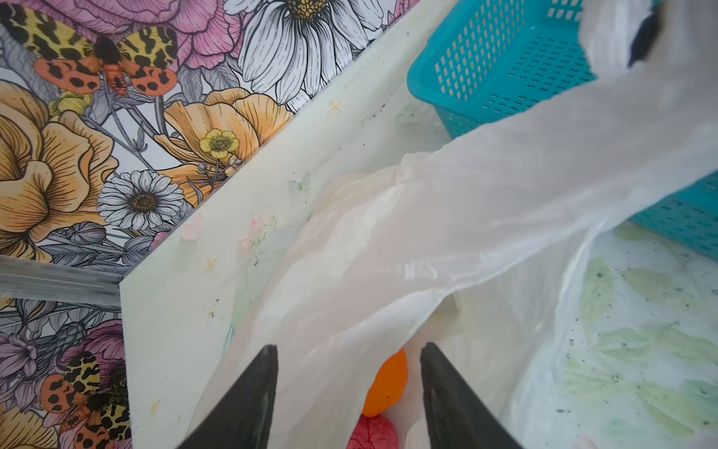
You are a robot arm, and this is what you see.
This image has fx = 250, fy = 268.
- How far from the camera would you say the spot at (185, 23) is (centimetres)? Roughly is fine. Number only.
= 33
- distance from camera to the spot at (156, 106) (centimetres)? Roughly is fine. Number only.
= 38
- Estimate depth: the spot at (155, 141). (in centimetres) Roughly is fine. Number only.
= 41
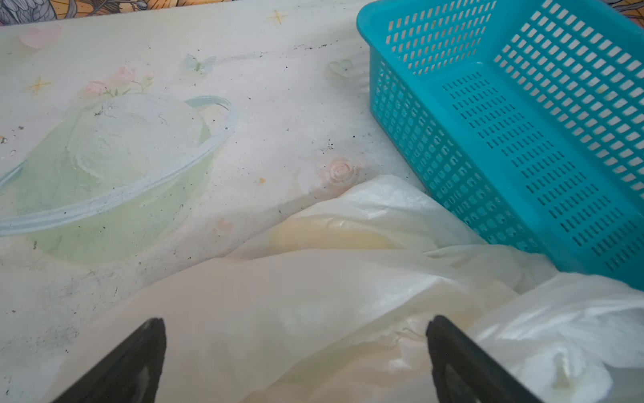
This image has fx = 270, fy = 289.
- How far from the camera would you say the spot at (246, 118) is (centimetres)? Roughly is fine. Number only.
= 32
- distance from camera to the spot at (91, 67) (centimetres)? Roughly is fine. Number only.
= 32
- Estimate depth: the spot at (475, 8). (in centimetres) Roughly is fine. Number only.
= 33
